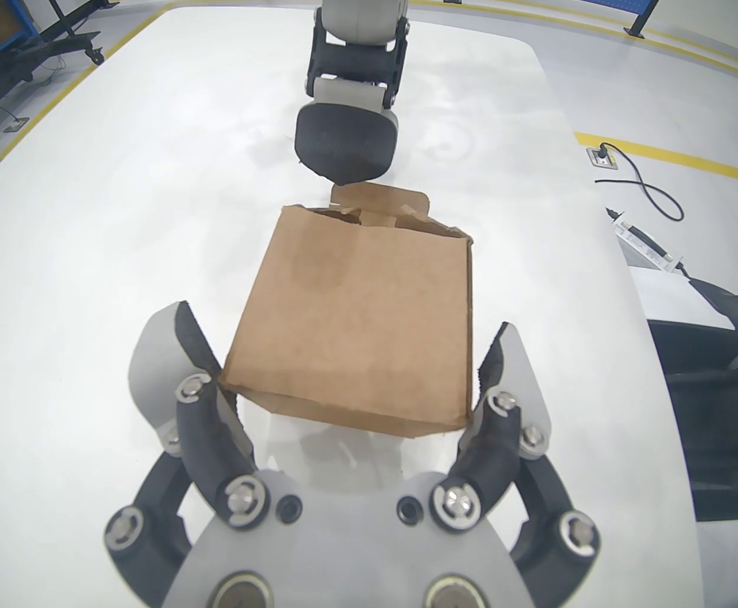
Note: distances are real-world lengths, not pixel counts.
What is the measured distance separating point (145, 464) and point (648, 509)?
28.2 cm

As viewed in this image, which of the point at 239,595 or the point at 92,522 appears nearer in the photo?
the point at 239,595

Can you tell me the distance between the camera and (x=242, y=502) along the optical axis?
0.175 ft

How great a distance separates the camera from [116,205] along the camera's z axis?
8.50 inches

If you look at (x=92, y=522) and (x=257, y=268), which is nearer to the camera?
(x=92, y=522)

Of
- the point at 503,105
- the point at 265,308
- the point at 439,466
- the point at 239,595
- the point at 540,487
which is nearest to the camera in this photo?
the point at 239,595

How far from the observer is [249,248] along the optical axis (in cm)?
20.9

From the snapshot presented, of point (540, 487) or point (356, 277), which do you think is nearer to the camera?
point (540, 487)

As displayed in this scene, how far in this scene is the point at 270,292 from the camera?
4.16 inches

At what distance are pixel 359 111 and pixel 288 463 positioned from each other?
19.6 centimetres

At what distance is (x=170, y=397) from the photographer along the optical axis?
75 mm

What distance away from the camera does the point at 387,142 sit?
16.3 cm

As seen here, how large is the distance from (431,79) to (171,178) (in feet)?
1.060

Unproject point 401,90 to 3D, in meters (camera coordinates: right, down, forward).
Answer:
(0.038, -0.248, 0.329)

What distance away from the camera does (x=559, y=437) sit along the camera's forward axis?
6.60 inches

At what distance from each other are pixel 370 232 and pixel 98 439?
0.186 m

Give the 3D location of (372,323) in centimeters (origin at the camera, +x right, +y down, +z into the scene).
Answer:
(0.1, 0.7, 10.2)

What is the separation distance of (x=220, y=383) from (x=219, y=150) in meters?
0.255

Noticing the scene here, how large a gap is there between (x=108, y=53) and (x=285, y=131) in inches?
99.03

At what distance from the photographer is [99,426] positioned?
143mm

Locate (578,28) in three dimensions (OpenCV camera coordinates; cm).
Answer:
(156.9, -205.4, 200.2)

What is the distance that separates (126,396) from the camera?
15.2 centimetres

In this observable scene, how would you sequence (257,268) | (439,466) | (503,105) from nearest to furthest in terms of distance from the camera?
(439,466)
(257,268)
(503,105)
